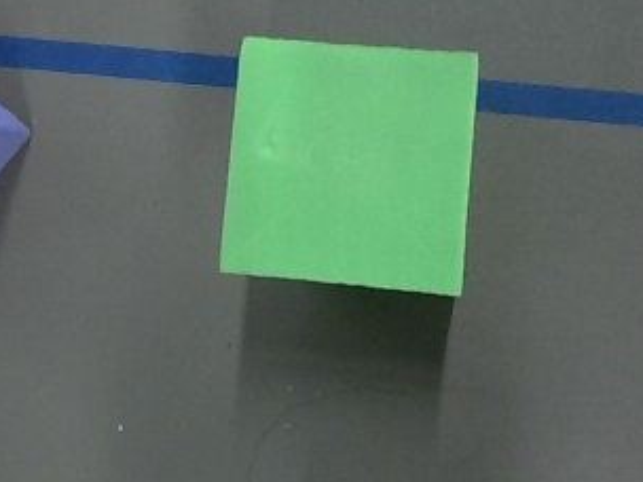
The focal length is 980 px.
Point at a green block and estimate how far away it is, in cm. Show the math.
Location: (352, 136)
Opposite edges: (230, 156), (469, 175)
Span in pixels = sqrt((469 - 230)^2 + (175 - 156)^2) = 240 px
Real span ≈ 5.5 cm
Depth = focal length * real span / span in pixels = 980 * 5.5 / 240 = 22.5 cm
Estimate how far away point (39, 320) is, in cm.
28.8
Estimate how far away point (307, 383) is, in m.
0.28
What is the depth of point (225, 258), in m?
0.23
